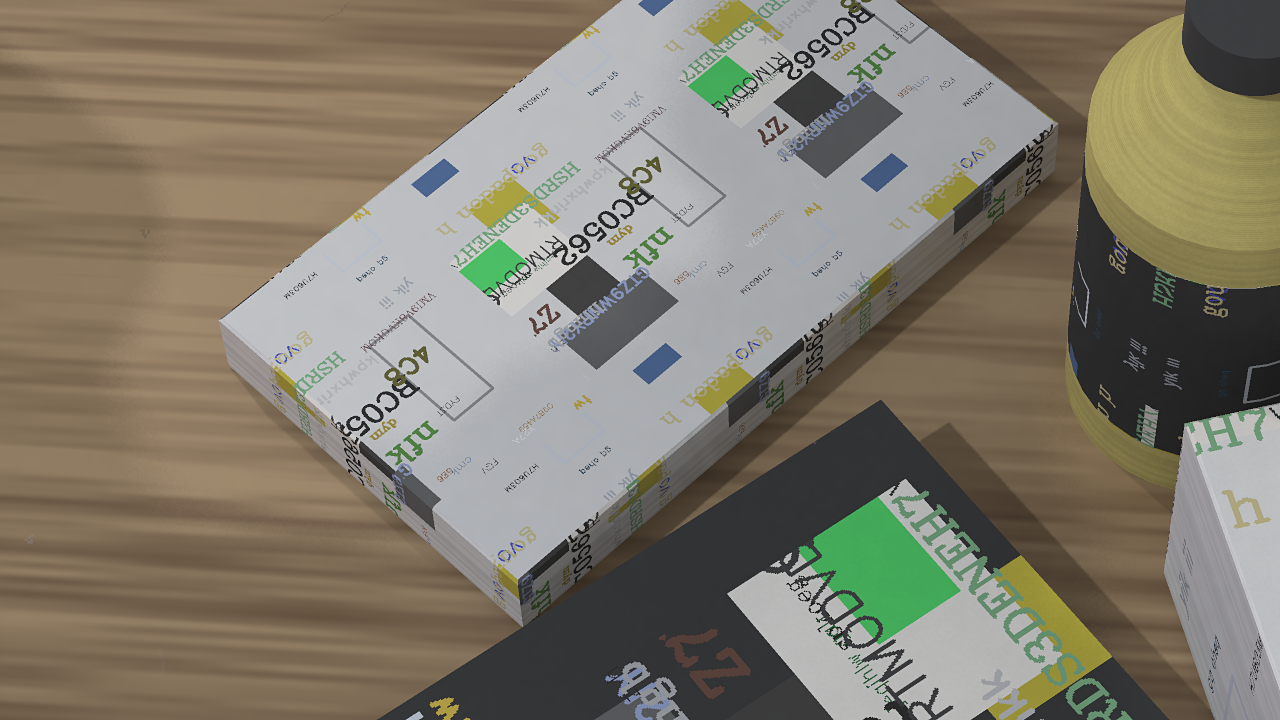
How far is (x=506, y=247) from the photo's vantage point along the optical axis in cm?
98.0

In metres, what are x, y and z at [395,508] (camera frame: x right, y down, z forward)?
(-0.058, 0.035, 0.962)

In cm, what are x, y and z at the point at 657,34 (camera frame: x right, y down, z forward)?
(0.4, -8.1, 101.4)

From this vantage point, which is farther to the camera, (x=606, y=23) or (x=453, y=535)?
(x=606, y=23)

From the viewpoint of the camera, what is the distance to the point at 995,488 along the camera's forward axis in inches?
37.93

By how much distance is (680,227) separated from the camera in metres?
0.98

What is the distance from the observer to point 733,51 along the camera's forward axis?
1.01m

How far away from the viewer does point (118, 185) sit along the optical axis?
102.1 centimetres

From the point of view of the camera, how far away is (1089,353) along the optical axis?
37.18 inches

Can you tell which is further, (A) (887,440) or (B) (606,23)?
(B) (606,23)

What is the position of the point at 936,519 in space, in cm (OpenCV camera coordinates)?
(6.8, 3.7, 93.4)

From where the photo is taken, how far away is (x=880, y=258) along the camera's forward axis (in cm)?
97.5

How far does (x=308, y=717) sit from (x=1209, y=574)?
20.8 cm

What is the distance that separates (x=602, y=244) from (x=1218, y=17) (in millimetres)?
186

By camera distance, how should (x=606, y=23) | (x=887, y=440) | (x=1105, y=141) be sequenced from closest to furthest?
(x=1105, y=141)
(x=887, y=440)
(x=606, y=23)

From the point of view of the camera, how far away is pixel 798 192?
986 mm

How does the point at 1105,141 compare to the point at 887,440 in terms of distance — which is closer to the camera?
the point at 1105,141

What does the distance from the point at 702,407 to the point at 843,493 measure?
0.133 ft

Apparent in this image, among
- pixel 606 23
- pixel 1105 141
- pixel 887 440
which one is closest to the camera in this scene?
pixel 1105 141

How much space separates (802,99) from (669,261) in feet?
0.19

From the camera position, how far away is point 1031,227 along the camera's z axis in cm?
100.4

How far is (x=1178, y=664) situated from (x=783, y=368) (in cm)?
11.6

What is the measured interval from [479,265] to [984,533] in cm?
14.1
